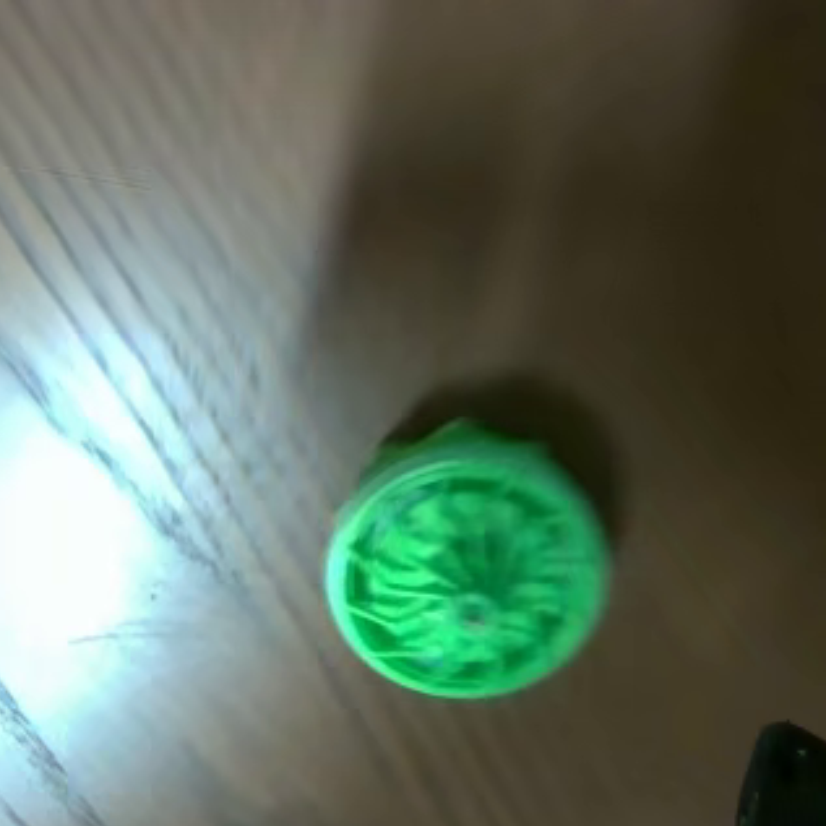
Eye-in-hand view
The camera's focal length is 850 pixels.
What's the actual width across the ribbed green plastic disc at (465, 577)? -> Just about 2.0 in.
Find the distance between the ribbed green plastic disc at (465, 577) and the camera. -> The depth is 6.2 in.
